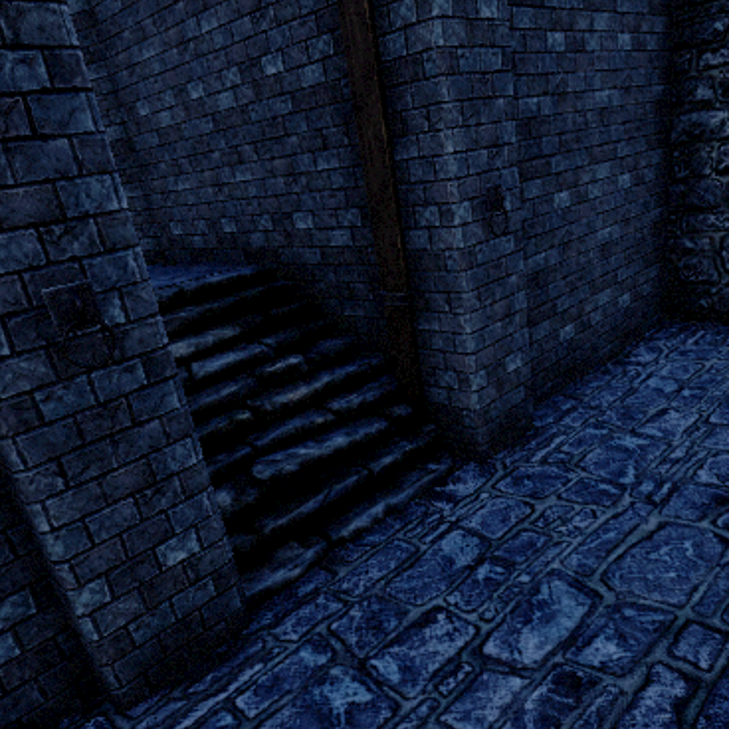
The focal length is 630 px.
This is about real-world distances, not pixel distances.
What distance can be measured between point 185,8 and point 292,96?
187cm

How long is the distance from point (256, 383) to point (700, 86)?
22.5 feet

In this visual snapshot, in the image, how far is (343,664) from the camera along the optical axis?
384cm

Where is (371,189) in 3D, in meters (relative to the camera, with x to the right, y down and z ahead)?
(0.09, -1.54, 5.93)

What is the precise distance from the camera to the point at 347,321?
23.6 feet

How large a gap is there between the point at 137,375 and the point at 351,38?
11.5 ft

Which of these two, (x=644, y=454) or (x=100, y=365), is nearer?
(x=100, y=365)

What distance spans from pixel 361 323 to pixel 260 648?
379 cm

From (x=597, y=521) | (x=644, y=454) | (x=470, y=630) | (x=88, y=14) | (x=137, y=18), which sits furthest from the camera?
(x=88, y=14)

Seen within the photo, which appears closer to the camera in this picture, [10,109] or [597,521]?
[10,109]

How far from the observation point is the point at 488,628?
3.91m

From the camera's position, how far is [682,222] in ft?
29.3

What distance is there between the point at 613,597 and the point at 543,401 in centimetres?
354

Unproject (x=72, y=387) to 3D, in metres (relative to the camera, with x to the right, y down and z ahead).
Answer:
(-1.52, 0.14, 3.45)

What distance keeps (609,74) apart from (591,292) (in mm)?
2403

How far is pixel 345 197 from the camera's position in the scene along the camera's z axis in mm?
6602

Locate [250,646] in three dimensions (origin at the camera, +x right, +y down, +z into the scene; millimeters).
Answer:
(-761, 1927, 4163)

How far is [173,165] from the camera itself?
345 inches

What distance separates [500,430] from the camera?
20.5 ft

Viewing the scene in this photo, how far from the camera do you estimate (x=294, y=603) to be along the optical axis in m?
4.53

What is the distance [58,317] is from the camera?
11.0 ft

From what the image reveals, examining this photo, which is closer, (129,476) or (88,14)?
(129,476)

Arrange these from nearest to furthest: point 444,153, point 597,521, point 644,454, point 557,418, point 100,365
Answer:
1. point 100,365
2. point 597,521
3. point 444,153
4. point 644,454
5. point 557,418
